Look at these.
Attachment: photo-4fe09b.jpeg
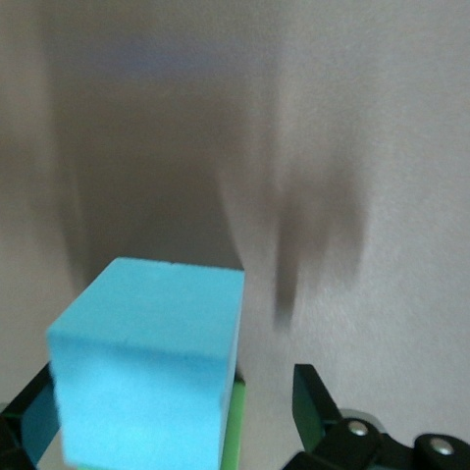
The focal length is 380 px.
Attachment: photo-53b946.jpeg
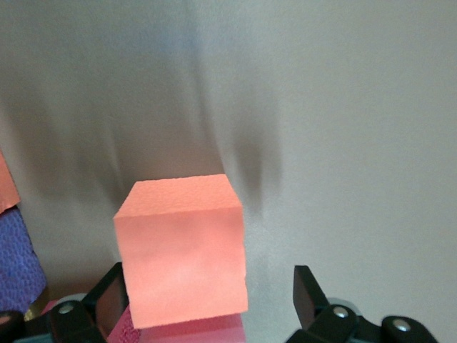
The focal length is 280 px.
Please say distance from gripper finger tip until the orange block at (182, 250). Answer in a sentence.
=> Measured from the fingertips, the orange block at (182, 250) is 5.5 centimetres away.
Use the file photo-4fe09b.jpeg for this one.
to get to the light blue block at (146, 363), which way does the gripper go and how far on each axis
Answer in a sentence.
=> Relative to the gripper's fingertips, the light blue block at (146, 363) is positioned 0.7 centimetres to the left, 3.1 centimetres up and 5.1 centimetres back.
